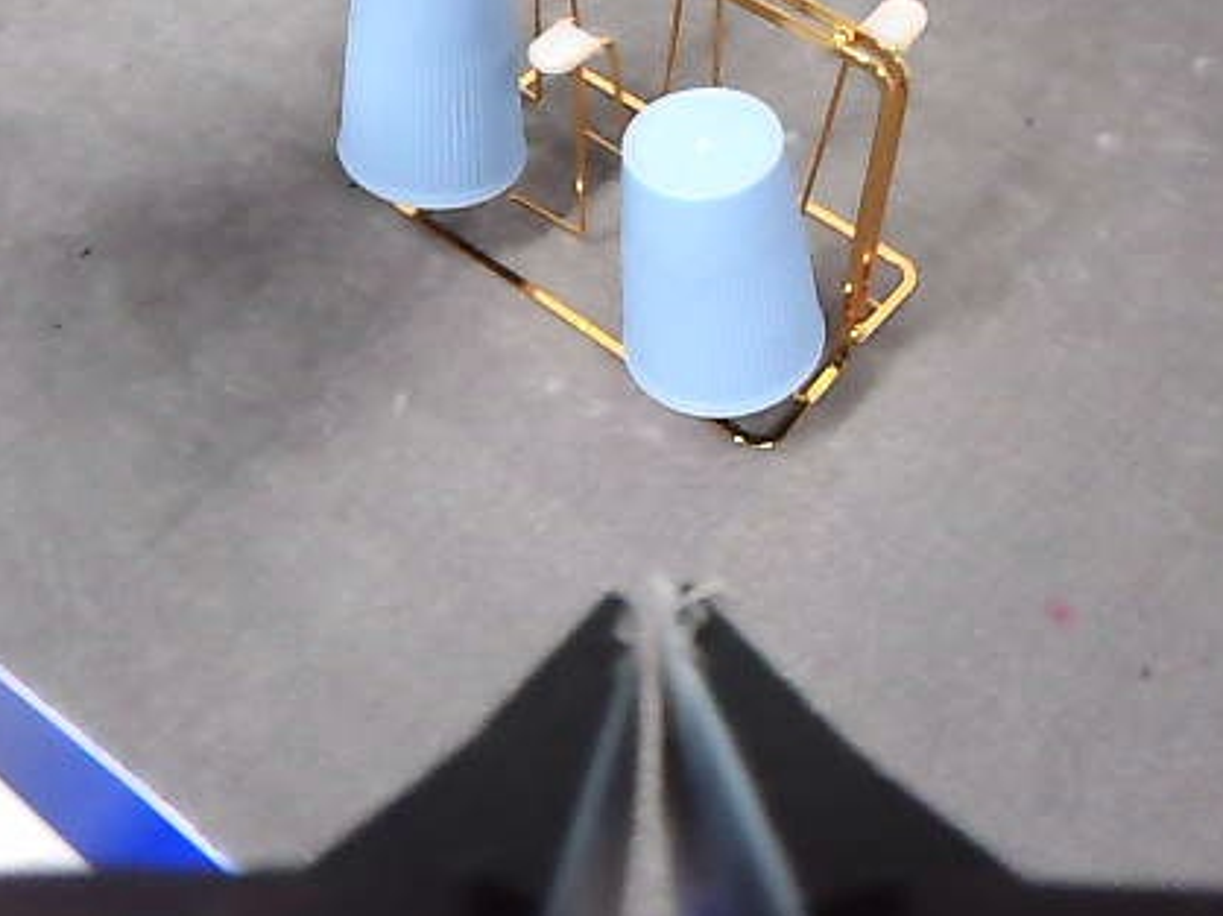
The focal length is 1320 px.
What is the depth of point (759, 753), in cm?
9.5
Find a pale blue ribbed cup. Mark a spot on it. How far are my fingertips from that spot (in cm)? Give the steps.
Where the fingertips would meet: at (668, 622), depth ≈ 13.4 cm
Pale blue ribbed cup: at (428, 139), depth ≈ 51.1 cm
Forward = object depth - fingertip depth = 51.1 - 13.4 = 37.7 cm
Right of the fingertips ≈ -9.3 cm
Down from the fingertips ≈ -11.5 cm
Straight-line distance = sqrt(forward^2 + right^2 + down^2) = sqrt(37.7^2 + (-9.3)^2 + (-11.5)^2) = 40.5 cm
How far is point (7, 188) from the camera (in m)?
0.611
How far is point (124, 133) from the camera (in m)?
0.633
